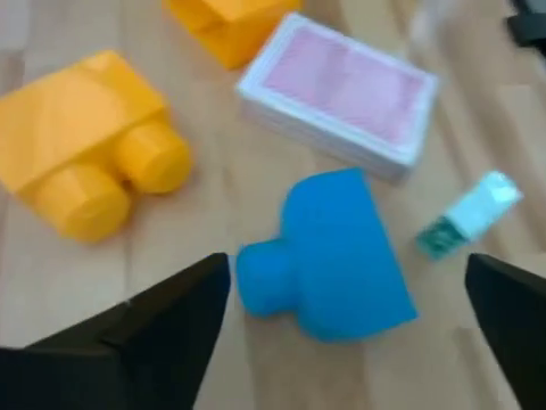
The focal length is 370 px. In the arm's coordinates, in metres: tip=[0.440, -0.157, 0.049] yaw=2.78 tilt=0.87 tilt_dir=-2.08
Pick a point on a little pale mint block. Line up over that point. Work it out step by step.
Little pale mint block: at (466, 213)
Spot straight below the gripper: (337, 293)
Offset right in the image ≈ 0.056 m
Offset up in the image ≈ 0.036 m
Image right, in the arm's axes = (cos(yaw), sin(yaw)) = (cos(2.78), sin(2.78)) = (-0.935, 0.354)
Image up, in the arm's axes = (-sin(yaw), cos(yaw)) = (-0.354, -0.935)
Move = offset right × image right + offset up × image up = 0.056 × (-0.935, 0.354) + 0.036 × (-0.354, -0.935) = (-0.065, -0.014) m
Goal = tip + move = (0.440, -0.157) + (-0.065, -0.014) = (0.375, -0.171) m
Length of the move = √((-0.065)² + (-0.014)²) = 0.066 m
Lined up before moving (within 0.02 m)? 0.066 ≥ 0.02, so no
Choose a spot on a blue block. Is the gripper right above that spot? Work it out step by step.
Blue block: at (328, 259)
Spot straight below the gripper: (337, 293)
Offset right in the image ≈ -0.004 m
Offset up in the image ≈ 0.013 m
Image right, in the arm's axes = (cos(yaw), sin(yaw)) = (cos(2.78), sin(2.78)) = (-0.935, 0.354)
Image up, in the arm's axes = (-sin(yaw), cos(yaw)) = (-0.354, -0.935)
Move = offset right × image right + offset up × image up = -0.004 × (-0.935, 0.354) + 0.013 × (-0.354, -0.935) = (-0.001, -0.014) m
Goal = tip + move = (0.440, -0.157) + (-0.001, -0.014) = (0.439, -0.171) m
Length of the move = √((-0.001)² + (-0.014)²) = 0.014 m
Lined up (within 0.02 m)? 0.014 < 0.02, so yes
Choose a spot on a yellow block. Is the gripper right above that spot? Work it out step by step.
Yellow block: at (79, 141)
Spot straight below the gripper: (337, 293)
Offset right in the image ≈ -0.097 m
Offset up in the image ≈ 0.051 m
Image right, in the arm's axes = (cos(yaw), sin(yaw)) = (cos(2.78), sin(2.78)) = (-0.935, 0.354)
Image up, in the arm's axes = (-sin(yaw), cos(yaw)) = (-0.354, -0.935)
Move = offset right × image right + offset up × image up = -0.097 × (-0.935, 0.354) + 0.051 × (-0.354, -0.935) = (0.073, -0.082) m
Goal = tip + move = (0.440, -0.157) + (0.073, -0.082) = (0.513, -0.239) m
Length of the move = √(0.073² + (-0.082)²) = 0.110 m
Lined up (within 0.02 m)? 0.110 ≥ 0.02, so no
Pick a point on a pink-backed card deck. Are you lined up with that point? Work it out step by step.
Pink-backed card deck: at (337, 92)
Spot straight below the gripper: (337, 293)
Offset right in the image ≈ 0.004 m
Offset up in the image ≈ 0.104 m
Image right, in the arm's axes = (cos(yaw), sin(yaw)) = (cos(2.78), sin(2.78)) = (-0.935, 0.354)
Image up, in the arm's axes = (-sin(yaw), cos(yaw)) = (-0.354, -0.935)
Move = offset right × image right + offset up × image up = 0.004 × (-0.935, 0.354) + 0.104 × (-0.354, -0.935) = (-0.041, -0.096) m
Goal = tip + move = (0.440, -0.157) + (-0.041, -0.096) = (0.399, -0.253) m
Length of the move = √((-0.041)² + (-0.096)²) = 0.104 m
Lined up (within 0.02 m)? 0.104 ≥ 0.02, so no
